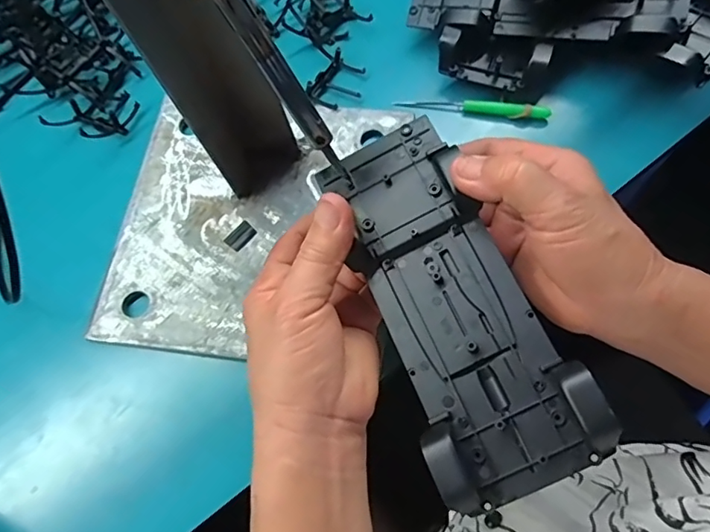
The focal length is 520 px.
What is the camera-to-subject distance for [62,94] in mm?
430

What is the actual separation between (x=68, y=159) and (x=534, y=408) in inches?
15.04

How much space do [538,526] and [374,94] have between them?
0.33 meters

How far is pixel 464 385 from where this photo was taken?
9.69 inches

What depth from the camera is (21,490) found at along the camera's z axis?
332mm

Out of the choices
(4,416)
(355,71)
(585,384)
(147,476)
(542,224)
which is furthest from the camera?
(355,71)

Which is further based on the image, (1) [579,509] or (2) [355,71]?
(2) [355,71]

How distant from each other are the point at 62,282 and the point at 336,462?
261 millimetres

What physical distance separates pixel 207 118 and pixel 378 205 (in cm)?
12.2

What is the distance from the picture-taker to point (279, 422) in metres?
0.24

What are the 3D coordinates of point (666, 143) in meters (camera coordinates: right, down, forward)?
(0.240, -0.094, 0.382)

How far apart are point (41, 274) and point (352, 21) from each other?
0.31 metres

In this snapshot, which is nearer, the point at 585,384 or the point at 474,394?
the point at 585,384

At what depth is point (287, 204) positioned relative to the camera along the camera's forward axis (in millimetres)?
373

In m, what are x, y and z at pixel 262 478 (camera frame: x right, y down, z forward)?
(-0.042, 0.099, 0.243)

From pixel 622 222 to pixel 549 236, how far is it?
0.132ft

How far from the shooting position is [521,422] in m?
0.23

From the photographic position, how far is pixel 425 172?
11.00 inches

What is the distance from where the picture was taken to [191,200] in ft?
1.26

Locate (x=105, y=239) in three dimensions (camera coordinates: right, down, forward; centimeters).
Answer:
(-18.7, -2.0, 40.5)

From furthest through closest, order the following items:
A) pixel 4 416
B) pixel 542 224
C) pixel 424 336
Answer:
pixel 4 416 → pixel 424 336 → pixel 542 224

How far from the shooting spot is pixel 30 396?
358 millimetres
